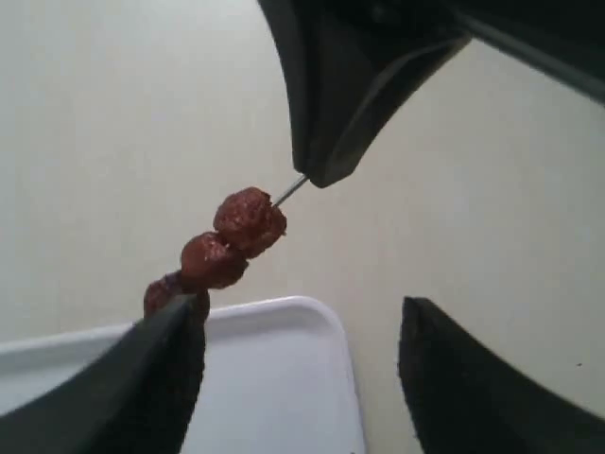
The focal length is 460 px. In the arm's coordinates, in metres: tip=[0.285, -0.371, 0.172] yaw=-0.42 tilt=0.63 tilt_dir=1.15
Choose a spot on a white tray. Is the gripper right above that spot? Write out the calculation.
White tray: at (278, 394)
Spot straight below the gripper: (303, 332)
Offset right in the image ≈ -0.016 m
Offset up in the image ≈ -0.038 m
Image right, in the arm's axes = (cos(yaw), sin(yaw)) = (cos(-0.42), sin(-0.42)) = (0.913, -0.408)
Image up, in the arm's axes = (-sin(yaw), cos(yaw)) = (0.408, 0.913)
Move = offset right * image right + offset up * image up = -0.016 * (0.913, -0.408) + (-0.038) * (0.408, 0.913) = (-0.030, -0.028) m
New position = tip + move = (0.285, -0.371) + (-0.030, -0.028) = (0.255, -0.399) m
Length of the move = sqrt((-0.030)^2 + (-0.028)^2) = 0.041 m
Lined up (within 0.02 m)? 0.041 >= 0.02, so no
